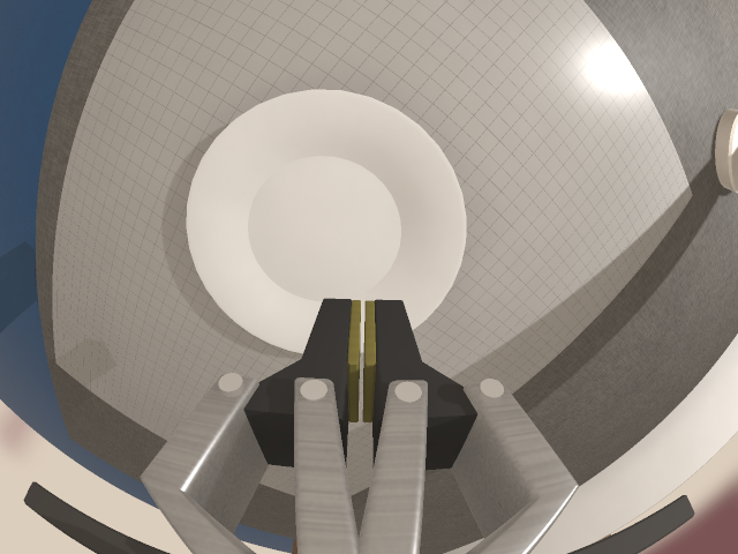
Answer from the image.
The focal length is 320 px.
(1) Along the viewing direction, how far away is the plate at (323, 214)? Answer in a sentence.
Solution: The plate at (323, 214) sits about 188 millimetres away.
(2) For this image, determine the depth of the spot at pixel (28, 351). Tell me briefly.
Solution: 1343 millimetres.
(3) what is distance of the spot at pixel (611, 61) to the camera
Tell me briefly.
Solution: Estimated at 139 millimetres.
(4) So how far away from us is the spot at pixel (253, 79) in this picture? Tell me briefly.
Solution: Close to 151 millimetres.
